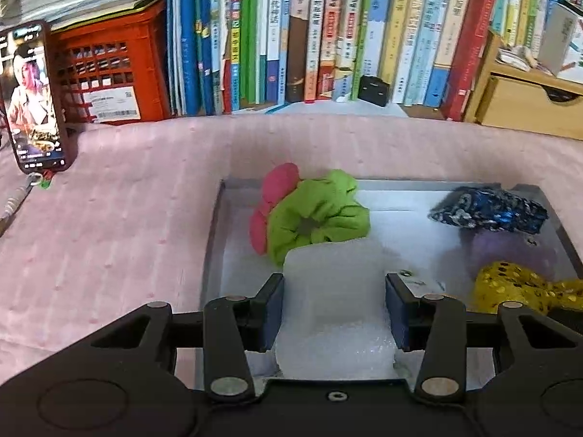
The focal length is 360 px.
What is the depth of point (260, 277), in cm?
25.1
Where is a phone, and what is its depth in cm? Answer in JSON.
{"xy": [38, 136], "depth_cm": 27.4}
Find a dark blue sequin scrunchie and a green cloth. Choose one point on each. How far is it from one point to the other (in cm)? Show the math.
Dark blue sequin scrunchie: pixel (479, 207), depth ≈ 26.4 cm
Green cloth: pixel (327, 201), depth ≈ 24.4 cm
Difference in the image plane ≈ 11.7 cm
Depth difference = 26.4 - 24.4 = 2.0 cm
Distance = √(difference in the image plane² + depth difference²) = √(11.7² + 2.0²) = 11.9 cm
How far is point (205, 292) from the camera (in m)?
0.208
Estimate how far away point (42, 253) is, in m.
0.231
